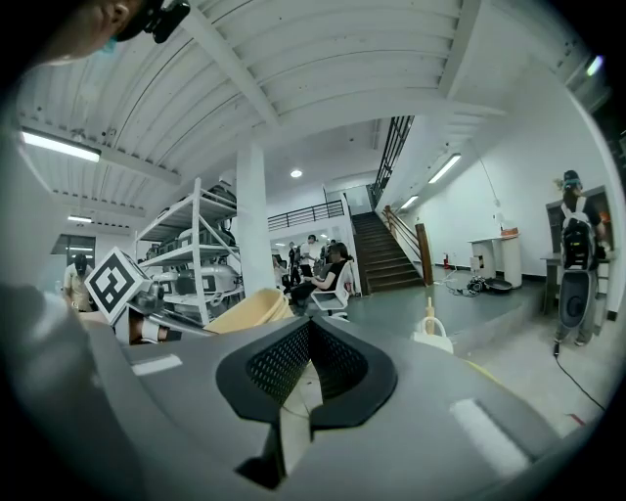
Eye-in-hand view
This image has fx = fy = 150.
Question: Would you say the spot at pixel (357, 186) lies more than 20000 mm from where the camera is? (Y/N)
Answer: N

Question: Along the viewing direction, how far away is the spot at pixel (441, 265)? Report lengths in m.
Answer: 3.646 m

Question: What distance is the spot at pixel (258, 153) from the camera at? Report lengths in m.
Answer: 1.564 m

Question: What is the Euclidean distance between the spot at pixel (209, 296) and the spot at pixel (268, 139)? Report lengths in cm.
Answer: 173.3 cm

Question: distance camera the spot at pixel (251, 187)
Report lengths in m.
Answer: 1.416 m

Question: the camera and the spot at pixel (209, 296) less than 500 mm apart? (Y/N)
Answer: N

